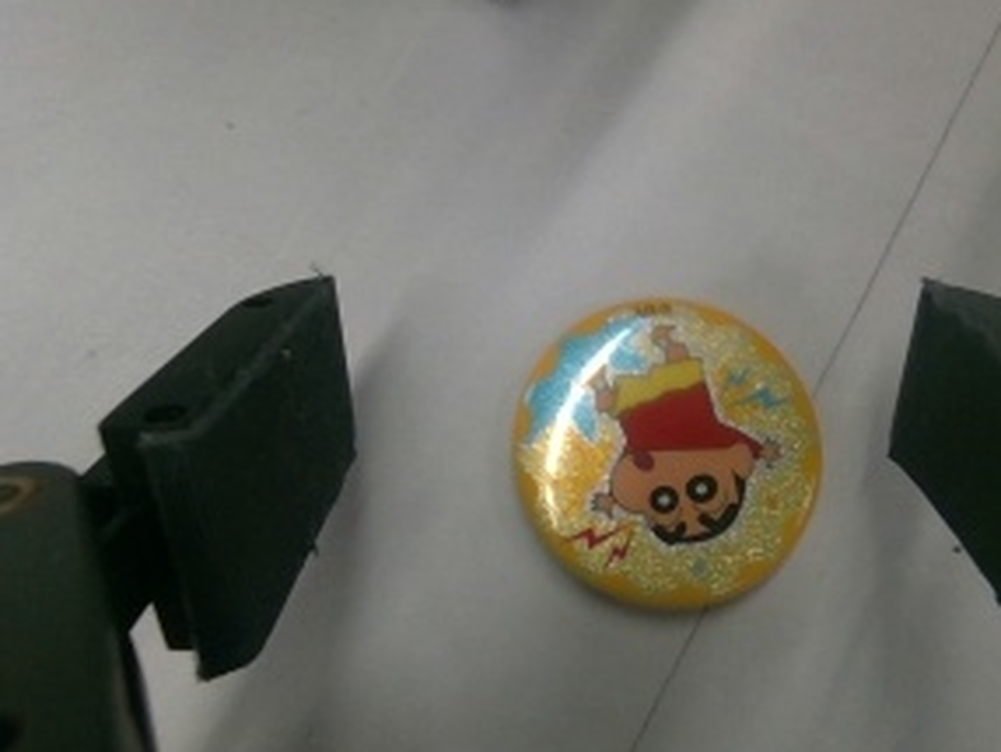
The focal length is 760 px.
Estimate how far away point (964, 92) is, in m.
0.13
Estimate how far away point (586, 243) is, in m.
0.12
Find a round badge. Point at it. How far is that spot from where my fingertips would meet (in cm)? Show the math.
Where the fingertips would meet: at (607, 366), depth ~ 10.8 cm
Round badge: at (670, 435), depth ~ 10.6 cm
Ahead = object depth - fingertip depth = 10.6 - 10.8 = -0.2 cm
Right of the fingertips ~ 0.9 cm
Down from the fingertips ~ 1.0 cm
Total distance = sqrt(ahead**2 + right**2 + down**2) = sqrt((-0.2)**2 + 0.9**2 + 1.0**2) = 1.4 cm
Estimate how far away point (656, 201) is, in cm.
12.0
